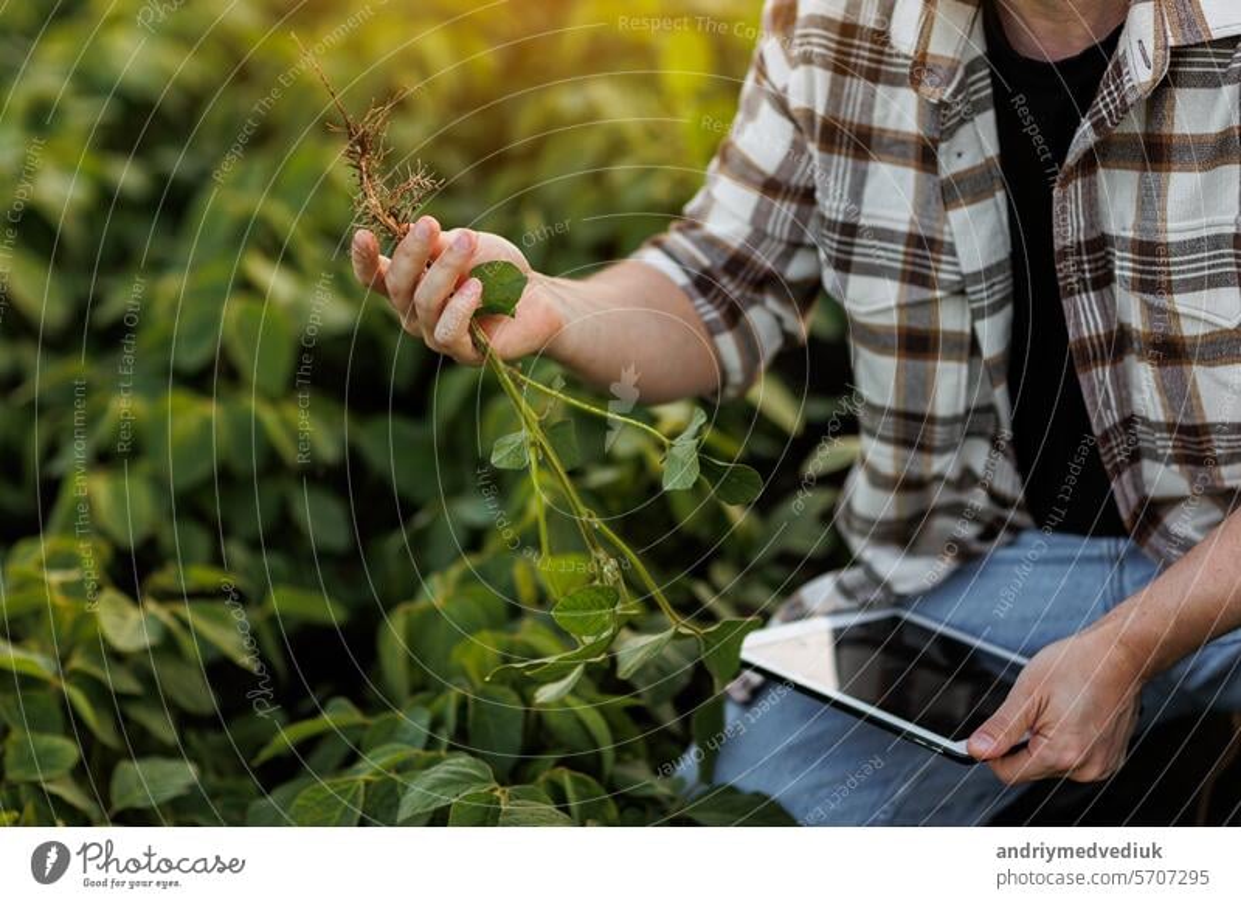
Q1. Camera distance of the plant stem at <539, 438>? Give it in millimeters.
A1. ~1535 millimeters

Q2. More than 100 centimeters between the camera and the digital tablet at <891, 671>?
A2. yep

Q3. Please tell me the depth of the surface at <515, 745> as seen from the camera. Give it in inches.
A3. ~66.5 inches

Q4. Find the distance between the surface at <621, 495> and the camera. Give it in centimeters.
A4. ~200.2 centimeters

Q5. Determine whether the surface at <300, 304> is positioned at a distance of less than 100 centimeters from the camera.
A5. nope

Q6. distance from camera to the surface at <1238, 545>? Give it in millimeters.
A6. ~1571 millimeters

